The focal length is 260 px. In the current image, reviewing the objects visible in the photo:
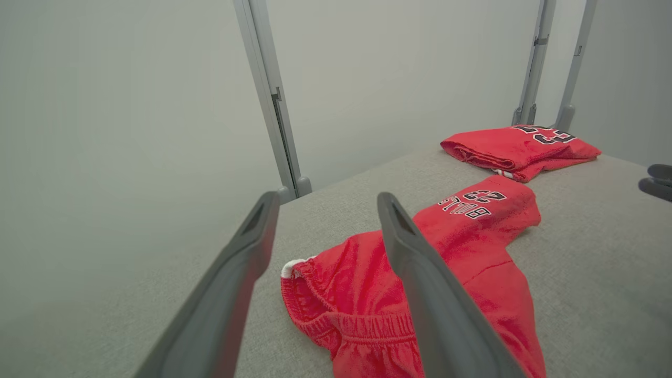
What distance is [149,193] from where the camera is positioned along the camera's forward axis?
1.795ft

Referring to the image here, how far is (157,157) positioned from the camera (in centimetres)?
52.8

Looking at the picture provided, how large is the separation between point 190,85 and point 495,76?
0.99 m

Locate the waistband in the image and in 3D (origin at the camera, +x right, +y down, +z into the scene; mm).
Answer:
(315,294), at (-18, 97, 218)

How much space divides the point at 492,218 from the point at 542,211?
11.4cm

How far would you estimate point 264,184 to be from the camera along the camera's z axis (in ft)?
2.18

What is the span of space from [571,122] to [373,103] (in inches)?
35.24

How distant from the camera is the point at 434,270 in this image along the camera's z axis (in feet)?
0.22

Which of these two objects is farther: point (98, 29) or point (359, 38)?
point (359, 38)

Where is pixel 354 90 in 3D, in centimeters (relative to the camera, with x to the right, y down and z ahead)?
(5.1, -24.9, 69.5)

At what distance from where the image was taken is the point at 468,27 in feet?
2.55

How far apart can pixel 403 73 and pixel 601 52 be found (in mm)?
784

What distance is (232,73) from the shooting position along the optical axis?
53.6 centimetres

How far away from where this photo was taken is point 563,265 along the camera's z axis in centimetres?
24.8

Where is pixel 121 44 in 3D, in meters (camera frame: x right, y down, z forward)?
(-0.380, -0.243, 0.433)

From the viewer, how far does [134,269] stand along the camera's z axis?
0.34m

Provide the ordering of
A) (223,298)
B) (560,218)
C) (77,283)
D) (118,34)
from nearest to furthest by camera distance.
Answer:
(223,298)
(560,218)
(118,34)
(77,283)

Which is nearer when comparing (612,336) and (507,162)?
(612,336)
